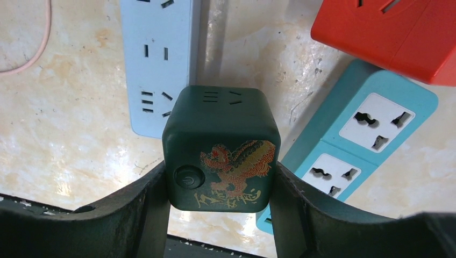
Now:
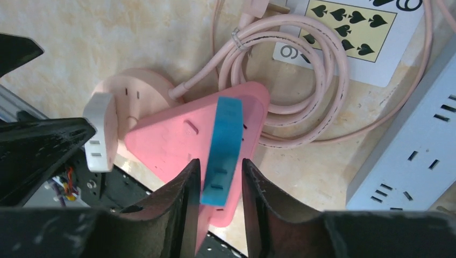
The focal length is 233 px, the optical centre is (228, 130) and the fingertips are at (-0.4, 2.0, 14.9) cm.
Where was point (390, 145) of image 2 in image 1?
[124, 47]
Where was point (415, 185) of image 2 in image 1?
[165, 82]
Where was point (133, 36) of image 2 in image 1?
out of view
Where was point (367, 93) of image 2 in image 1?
[106, 1]
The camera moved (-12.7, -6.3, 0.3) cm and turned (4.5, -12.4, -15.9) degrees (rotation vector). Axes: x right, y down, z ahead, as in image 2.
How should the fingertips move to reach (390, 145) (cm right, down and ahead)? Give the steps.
Same point in image 1: (124, 47)
Lens distortion: small
Corrected for the turn = (124, 47) rotated by (-4.5, 12.4, 15.9) degrees = (203, 55)
Parallax in x = 203 − 390 = -187 px
Pixels from centre = 203 − 228 = -25 px
Depth = (focal length × move right − pixels from centre × move ahead) / parallax = (233 × (-12.7) − (-25) × 0.3) / (-187) = (-2959.1 − (-7.5)) / (-187) = -2951.6 / (-187) = 15.8 cm
Right of the camera ≈ 11.2 cm
Down from the camera ≈ 1.1 cm
From the fingertips = (right, down, depth) − fingertips = (11.2, 1.1, 15.8) − (-0.4, 2.0, 14.9) = (11.6, -0.9, 0.9) cm
Between the fingers? no
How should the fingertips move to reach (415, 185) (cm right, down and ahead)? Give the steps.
Same point in image 1: (165, 82)
Lens distortion: small
Corrected for the turn = (165, 82) rotated by (-4.5, 12.4, 15.9) degrees = (229, 94)
Parallax in x = 229 − 415 = -186 px
Pixels from centre = 229 − 228 = 1 px
Depth = (focal length × move right − pixels from centre × move ahead) / parallax = (233 × (-12.7) − 1 × 0.3) / (-186) = (-2959.1 − 0.3) / (-186) = -2959.4 / (-186) = 15.9 cm
Right of the camera ≈ 13.0 cm
Down from the camera ≈ 3.8 cm
From the fingertips = (right, down, depth) − fingertips = (13.0, 3.8, 15.9) − (-0.4, 2.0, 14.9) = (13.4, 1.8, 1.0) cm
Between the fingers? no
